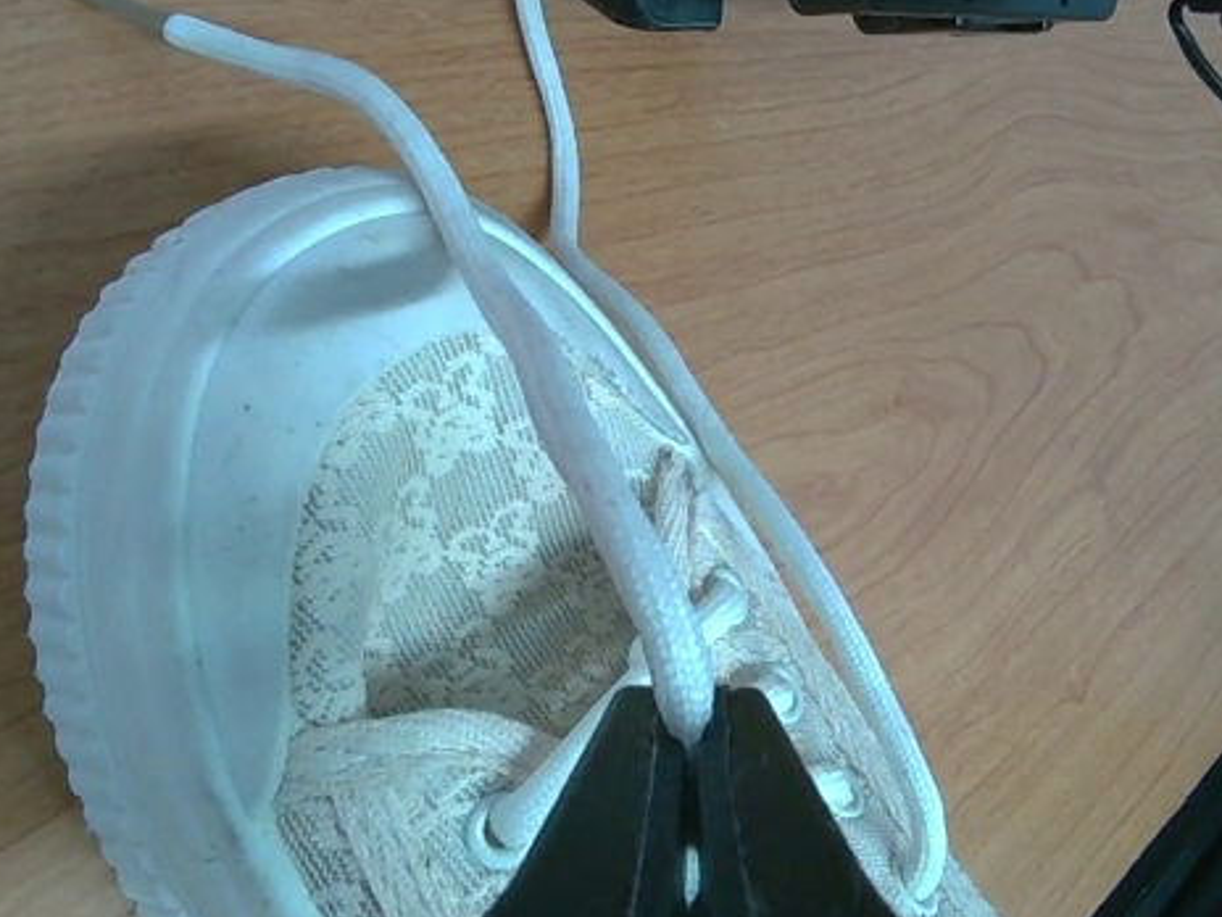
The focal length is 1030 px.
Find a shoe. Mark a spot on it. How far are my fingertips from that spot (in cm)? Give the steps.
Where the fingertips would meet: pixel (693, 750), depth ≈ 9.5 cm
Shoe: pixel (388, 491), depth ≈ 13.3 cm
Ahead = object depth − fingertip depth = 13.3 − 9.5 = 3.8 cm
Right of the fingertips ≈ -3.9 cm
Down from the fingertips ≈ -2.0 cm
Distance = √(ahead² + right² + down²) = √(3.8² + (-3.9)² + (-2.0)²) = 5.8 cm
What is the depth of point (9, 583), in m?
0.144
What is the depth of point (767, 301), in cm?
24.3
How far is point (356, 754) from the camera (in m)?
0.121
